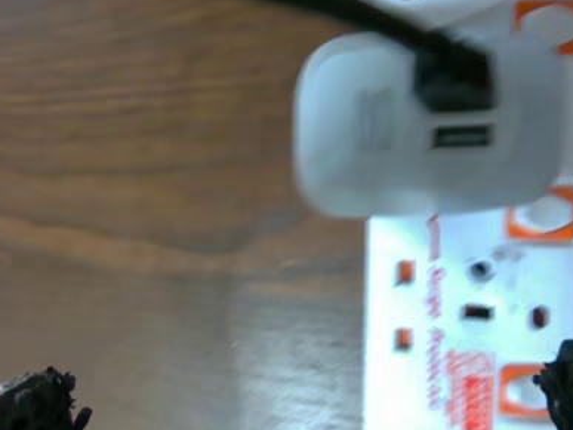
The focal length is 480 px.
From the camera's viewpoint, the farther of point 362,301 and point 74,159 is point 74,159.
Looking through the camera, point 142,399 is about 23.0 centimetres away.
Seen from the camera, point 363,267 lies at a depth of 18.7 centimetres.
